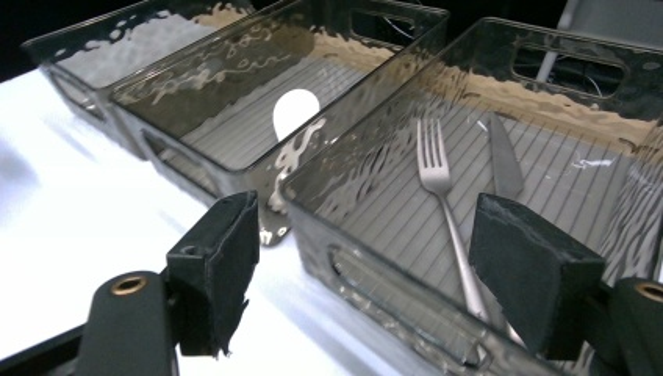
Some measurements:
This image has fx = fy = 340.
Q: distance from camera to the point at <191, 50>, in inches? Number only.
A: 11.8
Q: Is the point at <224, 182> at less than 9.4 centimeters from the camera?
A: no
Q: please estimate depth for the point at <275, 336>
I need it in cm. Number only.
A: 19.6
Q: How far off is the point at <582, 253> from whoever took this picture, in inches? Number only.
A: 2.6
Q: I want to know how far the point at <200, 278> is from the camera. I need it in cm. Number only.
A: 6.6
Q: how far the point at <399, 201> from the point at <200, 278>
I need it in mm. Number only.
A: 208
